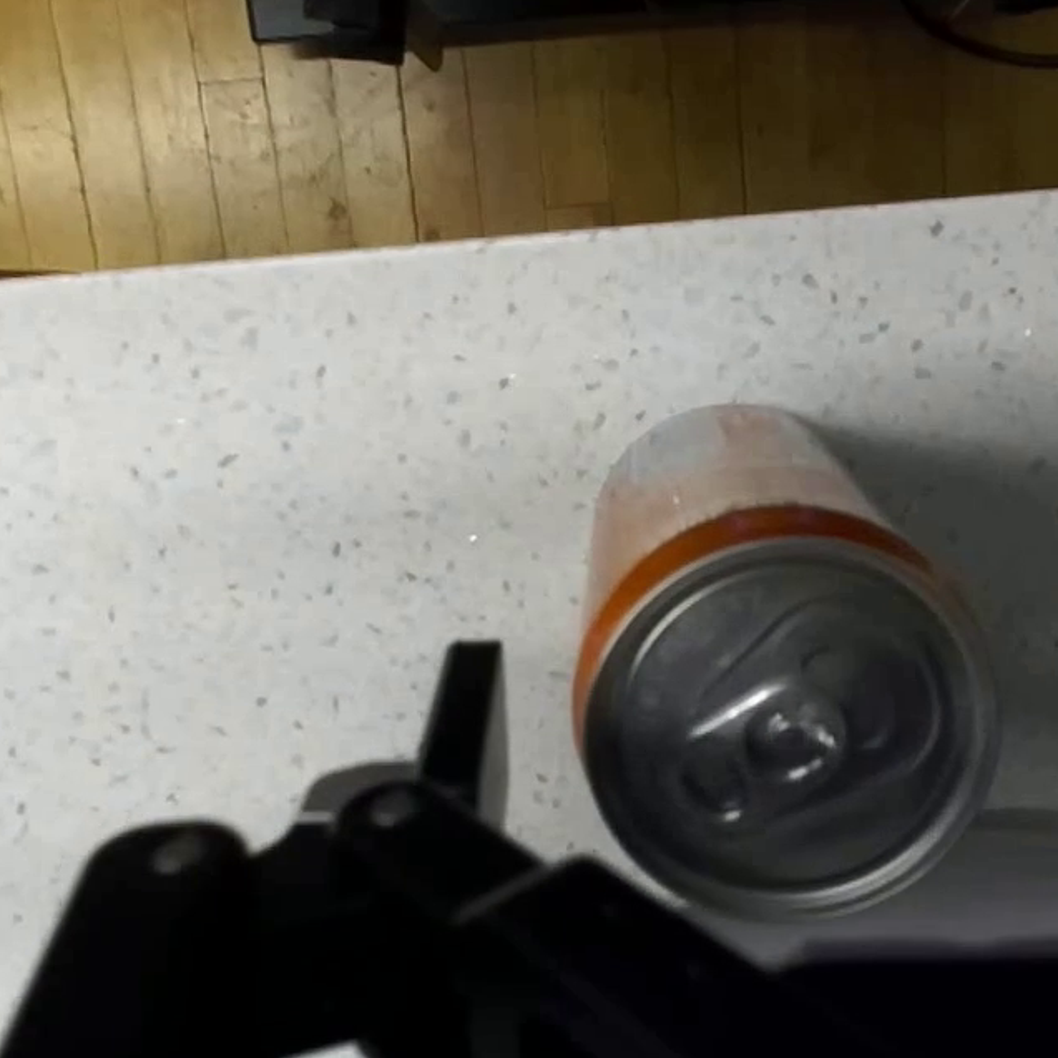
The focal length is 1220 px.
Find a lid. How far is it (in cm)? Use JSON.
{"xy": [788, 703], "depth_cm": 16.2}
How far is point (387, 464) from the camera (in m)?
0.254
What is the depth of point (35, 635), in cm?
26.3
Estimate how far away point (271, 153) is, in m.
1.107
